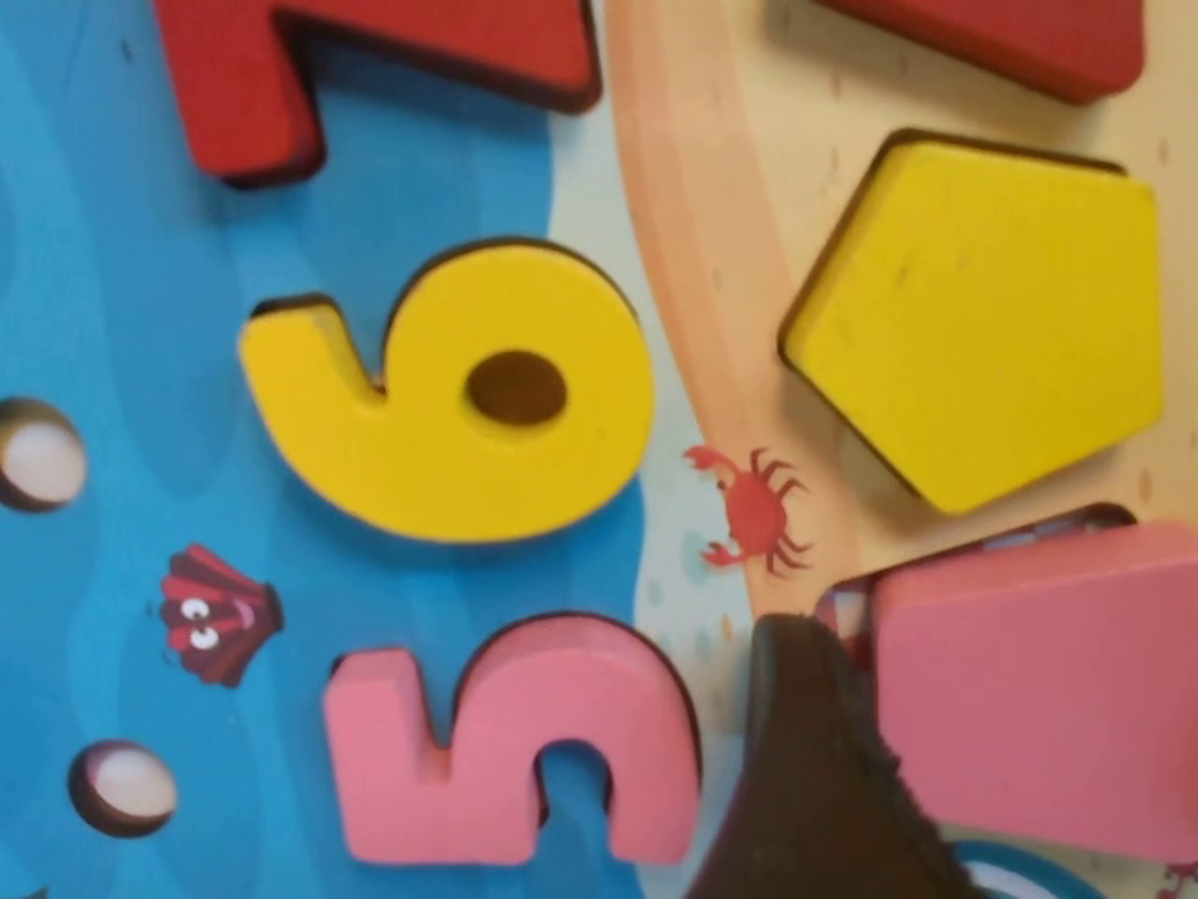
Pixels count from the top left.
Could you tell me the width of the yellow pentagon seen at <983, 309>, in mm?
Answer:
35 millimeters, roughly.
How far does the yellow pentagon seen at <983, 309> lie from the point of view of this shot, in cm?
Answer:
The camera is 10.7 centimeters from the yellow pentagon seen at <983, 309>.
